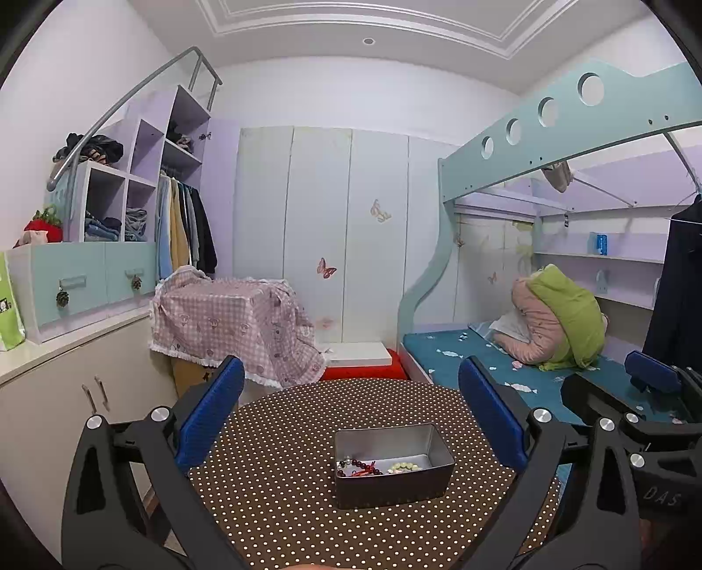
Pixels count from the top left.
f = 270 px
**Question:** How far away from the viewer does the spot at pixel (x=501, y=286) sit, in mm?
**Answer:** 1813 millimeters.

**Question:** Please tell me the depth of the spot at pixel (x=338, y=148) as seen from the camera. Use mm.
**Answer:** 1625 millimeters.

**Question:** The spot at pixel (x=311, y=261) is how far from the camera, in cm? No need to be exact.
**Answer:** 170 centimeters.

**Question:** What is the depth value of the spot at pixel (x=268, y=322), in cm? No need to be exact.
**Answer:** 122 centimeters.

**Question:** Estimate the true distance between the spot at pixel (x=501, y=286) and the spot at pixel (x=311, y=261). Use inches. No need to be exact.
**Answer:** 55 inches.

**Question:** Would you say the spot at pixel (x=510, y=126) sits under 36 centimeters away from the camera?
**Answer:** No.

